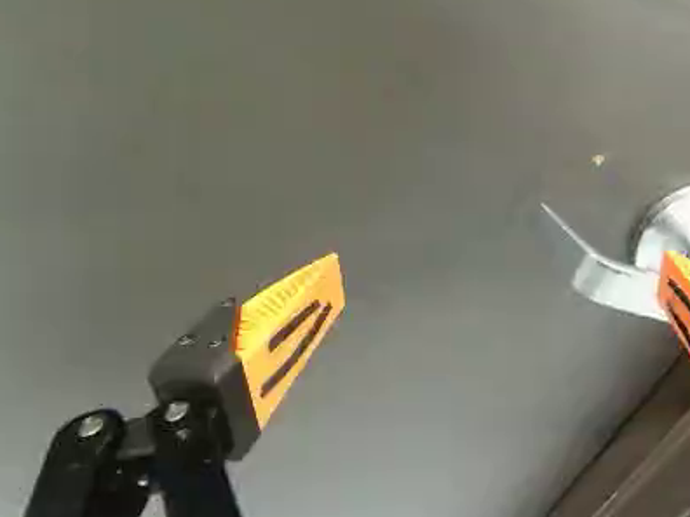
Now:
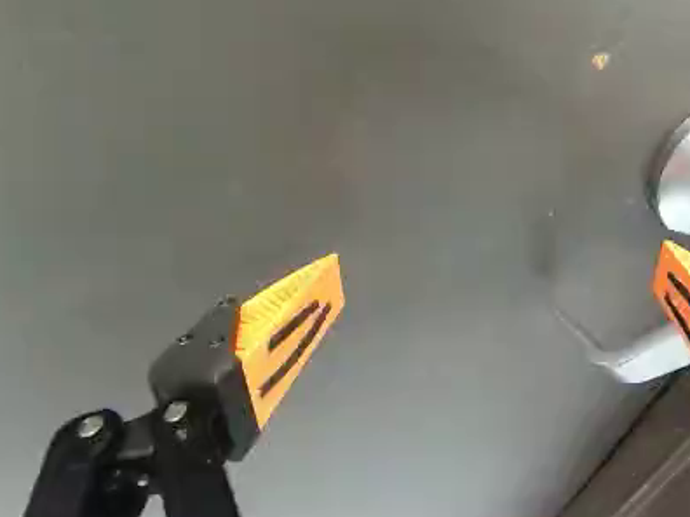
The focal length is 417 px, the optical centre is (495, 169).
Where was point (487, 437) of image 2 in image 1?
[486, 441]
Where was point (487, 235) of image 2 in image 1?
[506, 275]
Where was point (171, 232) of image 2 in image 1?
[278, 258]
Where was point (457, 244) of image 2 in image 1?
[483, 280]
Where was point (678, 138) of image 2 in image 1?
[653, 214]
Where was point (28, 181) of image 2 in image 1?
[185, 216]
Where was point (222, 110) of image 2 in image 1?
[334, 177]
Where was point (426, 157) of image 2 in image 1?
[469, 216]
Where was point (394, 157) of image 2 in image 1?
[447, 215]
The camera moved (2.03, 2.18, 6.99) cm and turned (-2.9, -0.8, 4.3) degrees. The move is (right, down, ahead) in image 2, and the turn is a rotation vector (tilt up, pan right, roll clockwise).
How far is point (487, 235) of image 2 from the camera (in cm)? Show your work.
In image 1: (506, 275)
Lens distortion: small
Corrected for the turn = (506, 275) rotated by (2.9, 0.8, -4.3) degrees = (519, 252)
Shift in x = 519 − 487 = 32 px
Pixels from centre = 519 − 495 = 24 px
Depth = (focal length × move right − pixels from centre × move ahead) / shift = (417 × 2.03 − 24 × 6.99) / 32 = (846.51 − 167.76) / 32 = 678.75 / 32 = 21.2 cm
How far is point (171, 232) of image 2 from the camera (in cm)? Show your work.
In image 1: (278, 258)
Lens distortion: small
Corrected for the turn = (278, 258) rotated by (2.9, 0.8, -4.3) degrees = (294, 251)
Shift in x = 294 − 171 = 123 px
Pixels from centre = 294 − 495 = -201 px
Depth = (focal length × move right − pixels from centre × move ahead) / shift = (417 × 2.03 − (-201) × 6.99) / 123 = (846.51 − (-1404.99)) / 123 = 2251.5 / 123 = 18.3 cm
